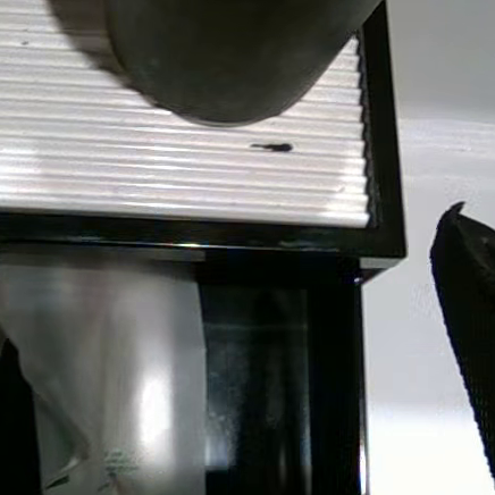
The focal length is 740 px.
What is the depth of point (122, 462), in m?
0.201
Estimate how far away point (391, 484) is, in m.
0.367
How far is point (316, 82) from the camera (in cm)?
19.3
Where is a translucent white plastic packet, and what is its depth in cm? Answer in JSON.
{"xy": [95, 317], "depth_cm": 20.7}
